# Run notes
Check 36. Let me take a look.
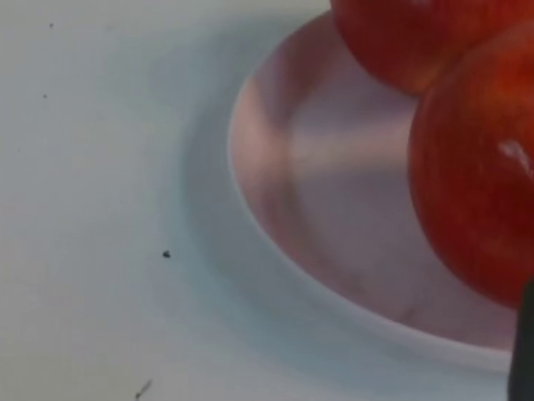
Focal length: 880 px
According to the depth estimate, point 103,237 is 298 millimetres from the camera.
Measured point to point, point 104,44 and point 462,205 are 209 millimetres apart.
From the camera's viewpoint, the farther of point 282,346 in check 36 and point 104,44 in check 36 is point 104,44 in check 36.
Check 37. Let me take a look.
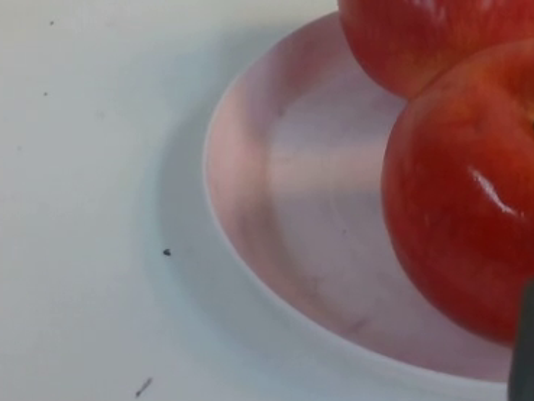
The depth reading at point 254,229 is 289 millimetres.
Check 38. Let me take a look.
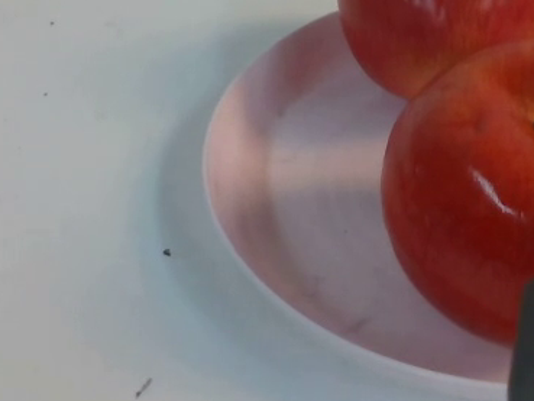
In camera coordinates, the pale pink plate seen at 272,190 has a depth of 302 millimetres.
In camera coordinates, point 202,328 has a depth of 269 millimetres.
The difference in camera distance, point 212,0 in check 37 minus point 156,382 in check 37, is 141 millimetres.
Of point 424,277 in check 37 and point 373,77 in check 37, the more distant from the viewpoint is point 373,77 in check 37.
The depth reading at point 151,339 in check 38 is 267 millimetres.
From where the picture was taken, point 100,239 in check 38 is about 297 millimetres away.
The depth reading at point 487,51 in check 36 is 237 millimetres.
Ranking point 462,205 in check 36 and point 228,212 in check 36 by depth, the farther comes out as point 228,212 in check 36.
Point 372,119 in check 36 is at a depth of 328 millimetres.
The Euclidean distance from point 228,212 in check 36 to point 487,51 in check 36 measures 107 millimetres.
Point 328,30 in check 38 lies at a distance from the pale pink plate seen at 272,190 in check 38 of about 79 millimetres.
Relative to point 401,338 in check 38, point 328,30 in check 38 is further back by 84 millimetres.
